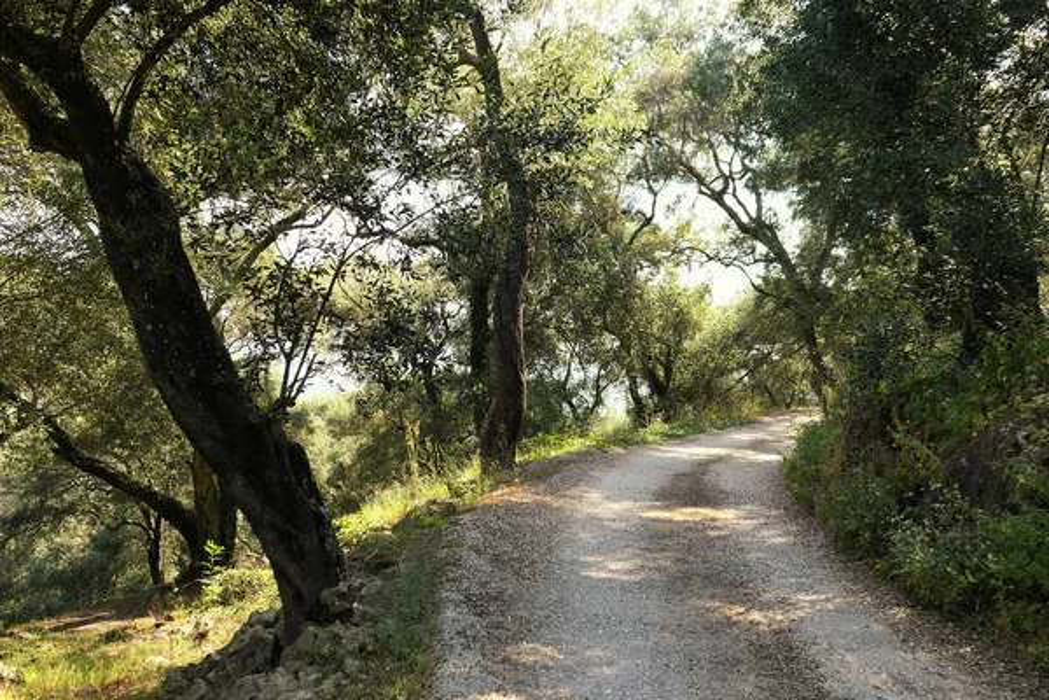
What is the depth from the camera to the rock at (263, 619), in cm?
695.7
